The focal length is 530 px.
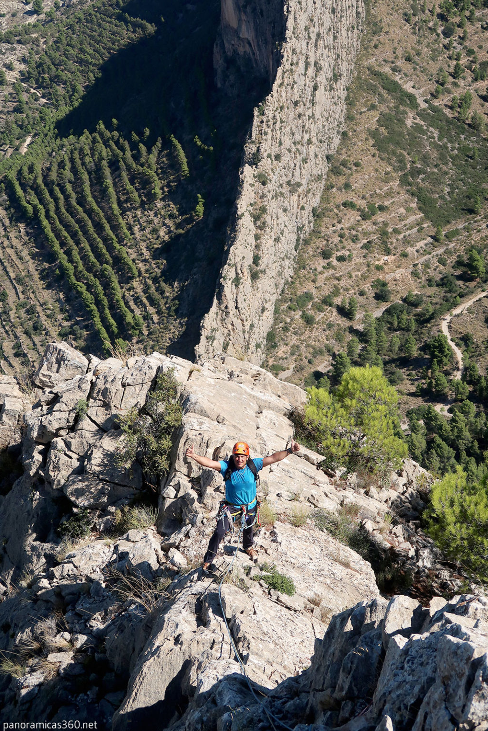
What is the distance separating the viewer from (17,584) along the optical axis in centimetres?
1286

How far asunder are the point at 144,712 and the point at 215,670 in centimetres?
115

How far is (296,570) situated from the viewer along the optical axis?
9.72 metres

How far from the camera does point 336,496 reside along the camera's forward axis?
13.5 m

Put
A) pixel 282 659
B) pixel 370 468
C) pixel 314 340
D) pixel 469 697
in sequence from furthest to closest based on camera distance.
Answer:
pixel 314 340 > pixel 370 468 > pixel 282 659 > pixel 469 697

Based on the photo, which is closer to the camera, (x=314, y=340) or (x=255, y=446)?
(x=255, y=446)

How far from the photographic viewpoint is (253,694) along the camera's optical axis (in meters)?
5.77

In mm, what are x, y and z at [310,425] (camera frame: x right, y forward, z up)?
(2169, 17358, -1971)

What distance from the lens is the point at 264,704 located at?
6.07 metres

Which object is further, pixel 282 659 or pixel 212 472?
pixel 212 472

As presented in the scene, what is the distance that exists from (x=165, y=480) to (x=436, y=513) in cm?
804

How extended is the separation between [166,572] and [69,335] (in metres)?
63.5

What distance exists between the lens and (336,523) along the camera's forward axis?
39.2 ft

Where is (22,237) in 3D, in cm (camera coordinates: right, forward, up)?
(-3263, 7807, 1897)

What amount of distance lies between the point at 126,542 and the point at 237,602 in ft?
13.1

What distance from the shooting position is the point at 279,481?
12623 millimetres

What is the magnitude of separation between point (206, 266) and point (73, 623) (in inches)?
2612

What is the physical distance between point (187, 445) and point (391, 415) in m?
10.4

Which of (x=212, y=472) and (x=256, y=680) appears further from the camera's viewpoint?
(x=212, y=472)

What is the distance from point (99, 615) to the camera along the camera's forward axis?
9.49 metres

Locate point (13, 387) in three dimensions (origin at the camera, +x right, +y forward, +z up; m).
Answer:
(-7.50, 17.23, -0.72)

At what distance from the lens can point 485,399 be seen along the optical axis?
2504 inches

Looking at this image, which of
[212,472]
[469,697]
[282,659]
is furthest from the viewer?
[212,472]
